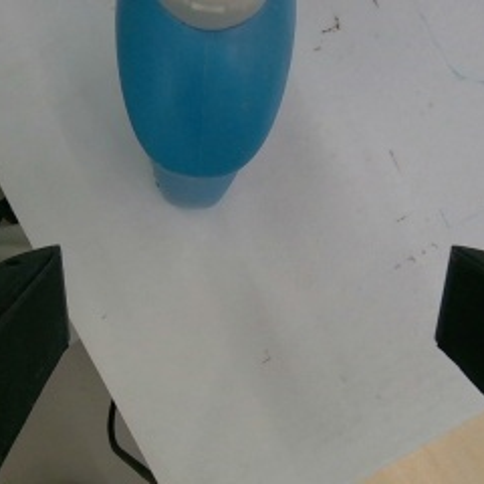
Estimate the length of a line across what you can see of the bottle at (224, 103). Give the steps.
Real span: about 4.7 cm
Opposite edges: (126, 103), (279, 103)
Apparent span = 279 - 126 = 153 px
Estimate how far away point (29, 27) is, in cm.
27.9
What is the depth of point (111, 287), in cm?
28.2
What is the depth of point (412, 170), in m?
0.29
